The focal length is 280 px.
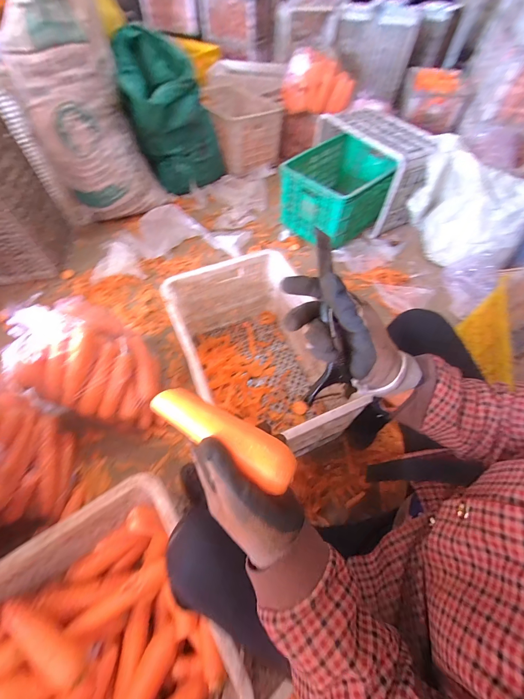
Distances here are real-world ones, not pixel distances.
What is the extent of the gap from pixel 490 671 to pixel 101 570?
64.9cm

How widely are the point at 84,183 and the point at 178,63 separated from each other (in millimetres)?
666

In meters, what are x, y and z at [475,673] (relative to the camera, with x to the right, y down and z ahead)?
(0.145, 0.219, 0.188)

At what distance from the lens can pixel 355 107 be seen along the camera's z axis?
140.3 centimetres

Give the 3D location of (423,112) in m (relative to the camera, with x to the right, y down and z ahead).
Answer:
(1.074, -1.575, 1.842)

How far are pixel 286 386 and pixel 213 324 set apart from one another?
1.113 feet

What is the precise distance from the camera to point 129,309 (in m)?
1.021

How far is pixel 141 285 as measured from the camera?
111.4cm

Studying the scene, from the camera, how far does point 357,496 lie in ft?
2.345

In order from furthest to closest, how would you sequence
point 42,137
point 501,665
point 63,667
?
point 42,137
point 63,667
point 501,665

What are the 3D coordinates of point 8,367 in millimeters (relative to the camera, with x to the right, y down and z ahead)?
(-619, 43, 678)

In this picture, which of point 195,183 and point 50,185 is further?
point 195,183

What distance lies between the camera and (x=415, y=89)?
194.6cm

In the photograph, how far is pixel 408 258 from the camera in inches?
48.40

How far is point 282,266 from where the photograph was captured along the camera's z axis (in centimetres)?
87.4

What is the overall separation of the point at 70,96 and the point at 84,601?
146.7 cm

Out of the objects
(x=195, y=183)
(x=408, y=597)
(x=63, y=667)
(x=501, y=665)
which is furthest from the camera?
(x=195, y=183)

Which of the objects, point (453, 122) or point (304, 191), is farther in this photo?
point (453, 122)

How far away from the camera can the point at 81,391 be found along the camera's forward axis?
67.8cm

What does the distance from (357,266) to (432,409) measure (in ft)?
3.227

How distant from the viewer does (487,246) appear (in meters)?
1.114

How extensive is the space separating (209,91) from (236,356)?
1.810m

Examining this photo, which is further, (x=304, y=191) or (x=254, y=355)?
(x=304, y=191)
